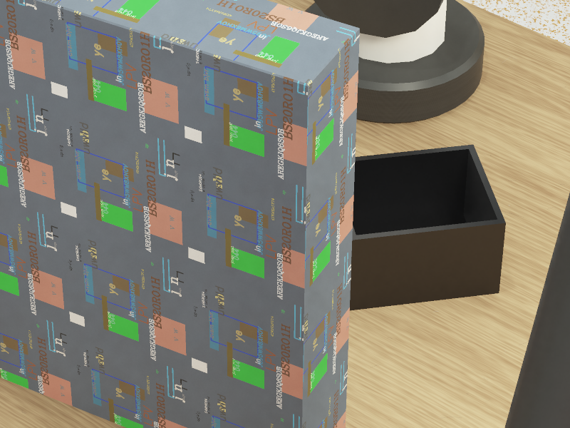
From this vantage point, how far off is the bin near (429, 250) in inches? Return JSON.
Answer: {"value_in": 50.4}
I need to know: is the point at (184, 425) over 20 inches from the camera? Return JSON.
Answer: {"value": true}
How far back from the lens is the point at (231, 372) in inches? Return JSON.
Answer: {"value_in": 44.9}
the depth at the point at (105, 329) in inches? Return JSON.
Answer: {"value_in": 46.2}
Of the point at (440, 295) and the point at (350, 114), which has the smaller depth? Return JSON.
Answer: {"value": "point at (350, 114)"}
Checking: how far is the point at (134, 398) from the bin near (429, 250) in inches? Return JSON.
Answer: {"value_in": 8.4}
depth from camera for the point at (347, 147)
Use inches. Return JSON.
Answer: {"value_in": 42.0}
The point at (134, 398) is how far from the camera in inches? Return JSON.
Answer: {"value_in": 47.1}
